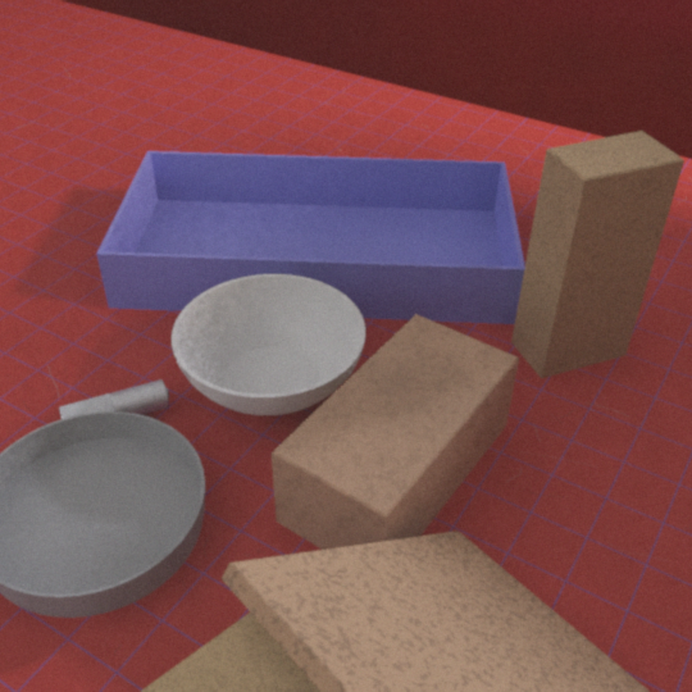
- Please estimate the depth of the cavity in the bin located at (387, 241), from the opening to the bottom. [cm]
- 3 centimetres
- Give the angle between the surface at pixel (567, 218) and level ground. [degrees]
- 90°
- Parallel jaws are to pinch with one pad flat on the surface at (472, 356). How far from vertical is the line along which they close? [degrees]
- 0°
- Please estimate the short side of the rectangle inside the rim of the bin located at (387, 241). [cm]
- 11 centimetres
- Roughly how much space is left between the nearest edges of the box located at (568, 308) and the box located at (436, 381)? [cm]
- 4 centimetres
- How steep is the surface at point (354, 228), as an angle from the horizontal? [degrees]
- 0°
